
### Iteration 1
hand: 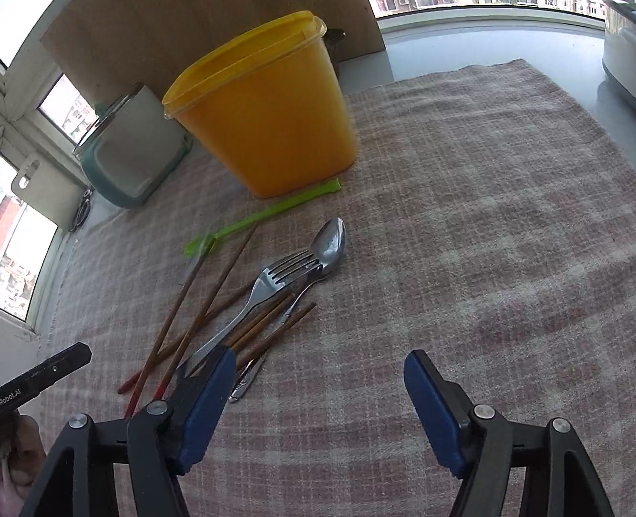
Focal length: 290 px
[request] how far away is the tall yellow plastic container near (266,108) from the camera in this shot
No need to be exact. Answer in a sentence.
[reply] The distance from the camera to the tall yellow plastic container near (266,108) is 0.20 meters.
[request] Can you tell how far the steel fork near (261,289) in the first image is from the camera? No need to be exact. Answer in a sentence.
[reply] The steel fork near (261,289) in the first image sits 0.23 meters from the camera.
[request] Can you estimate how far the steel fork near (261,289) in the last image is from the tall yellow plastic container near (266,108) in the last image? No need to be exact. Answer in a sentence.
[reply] The segment joining the tall yellow plastic container near (266,108) in the last image and the steel fork near (261,289) in the last image has a length of 0.14 meters.

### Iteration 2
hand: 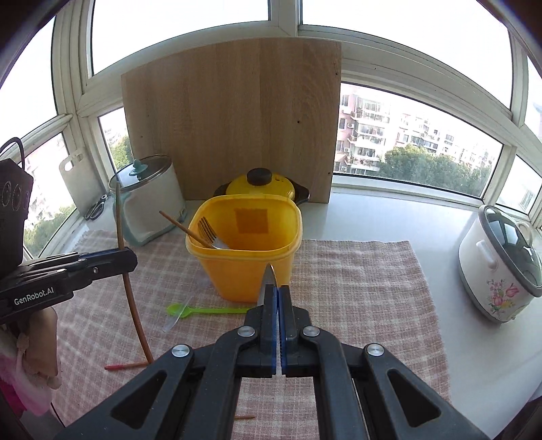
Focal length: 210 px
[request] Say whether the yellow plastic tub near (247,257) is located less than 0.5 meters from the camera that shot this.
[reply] Yes.

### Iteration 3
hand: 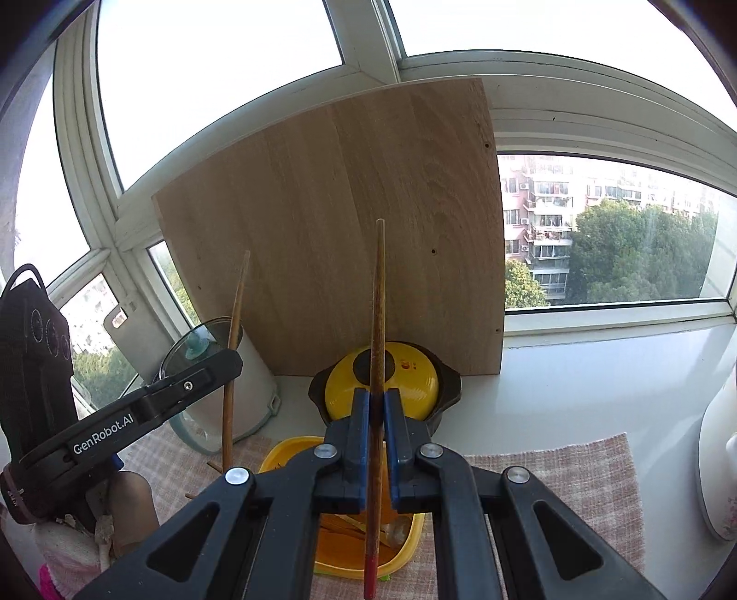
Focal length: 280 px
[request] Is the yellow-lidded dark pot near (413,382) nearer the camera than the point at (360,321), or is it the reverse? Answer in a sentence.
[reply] Of the point at (360,321) and the yellow-lidded dark pot near (413,382), the one nearer the lens is the yellow-lidded dark pot near (413,382).
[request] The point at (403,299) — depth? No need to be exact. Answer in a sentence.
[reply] Measured from the camera, the point at (403,299) is 0.38 meters away.
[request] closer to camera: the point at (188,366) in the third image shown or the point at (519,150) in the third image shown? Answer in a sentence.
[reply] When the point at (188,366) in the third image shown and the point at (519,150) in the third image shown are compared by distance to the camera, the closer is the point at (519,150) in the third image shown.
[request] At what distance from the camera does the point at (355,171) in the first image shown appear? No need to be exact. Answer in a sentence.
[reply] The distance from the camera to the point at (355,171) in the first image shown comes out to 0.27 meters.
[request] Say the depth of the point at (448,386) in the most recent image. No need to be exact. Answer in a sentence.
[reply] Relative to the camera, the point at (448,386) in the most recent image sits at a depth of 0.33 meters.
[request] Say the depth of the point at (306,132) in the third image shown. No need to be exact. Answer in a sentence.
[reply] Relative to the camera, the point at (306,132) in the third image shown sits at a depth of 0.28 meters.
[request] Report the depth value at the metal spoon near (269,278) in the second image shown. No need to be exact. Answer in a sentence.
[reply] Relative to the camera, the metal spoon near (269,278) in the second image shown sits at a depth of 0.14 meters.
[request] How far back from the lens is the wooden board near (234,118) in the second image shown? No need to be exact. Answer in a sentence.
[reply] The distance from the camera to the wooden board near (234,118) in the second image shown comes out to 0.41 meters.
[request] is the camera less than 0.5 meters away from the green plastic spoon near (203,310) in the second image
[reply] Yes.
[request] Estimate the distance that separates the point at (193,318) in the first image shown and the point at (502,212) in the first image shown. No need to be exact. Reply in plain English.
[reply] Straight-line distance, the point at (193,318) in the first image shown to the point at (502,212) in the first image shown: 0.29 meters.
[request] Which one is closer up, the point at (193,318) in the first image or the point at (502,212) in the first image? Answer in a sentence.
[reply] Between the point at (193,318) in the first image and the point at (502,212) in the first image, the one more in the foreground is the point at (502,212) in the first image.
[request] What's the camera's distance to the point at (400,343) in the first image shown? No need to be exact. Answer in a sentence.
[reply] The camera sees the point at (400,343) in the first image shown at a depth of 0.18 meters.
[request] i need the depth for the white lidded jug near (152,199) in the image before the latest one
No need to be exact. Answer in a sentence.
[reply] The z-distance from the camera to the white lidded jug near (152,199) in the image before the latest one is 0.39 meters.
